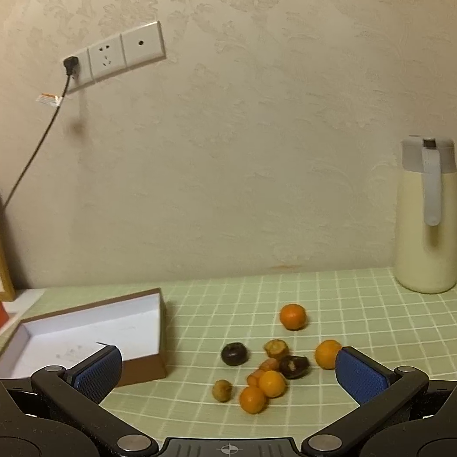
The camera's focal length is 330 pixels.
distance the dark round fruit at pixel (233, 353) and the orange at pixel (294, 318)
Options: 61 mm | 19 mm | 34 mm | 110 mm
110 mm
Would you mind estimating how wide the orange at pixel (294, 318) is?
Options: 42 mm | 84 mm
42 mm
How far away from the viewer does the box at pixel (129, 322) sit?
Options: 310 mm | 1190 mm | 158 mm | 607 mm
607 mm
